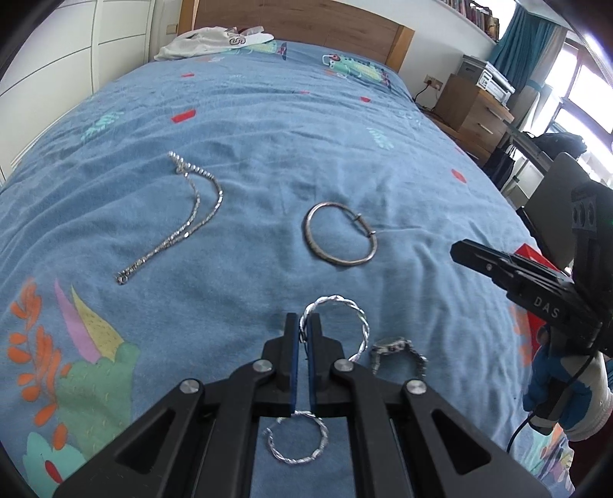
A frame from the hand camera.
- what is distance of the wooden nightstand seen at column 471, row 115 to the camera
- Approximately 110.3 cm
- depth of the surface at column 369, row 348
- Approximately 15.7 cm
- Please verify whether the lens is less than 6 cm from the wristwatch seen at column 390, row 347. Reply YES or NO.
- NO
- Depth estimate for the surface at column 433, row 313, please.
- Approximately 18.0 cm
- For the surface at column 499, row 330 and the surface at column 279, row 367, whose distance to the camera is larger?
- The surface at column 499, row 330
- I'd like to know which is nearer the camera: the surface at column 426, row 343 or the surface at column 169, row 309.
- The surface at column 169, row 309
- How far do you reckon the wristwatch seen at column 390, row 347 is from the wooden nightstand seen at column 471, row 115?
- Approximately 181.2 cm
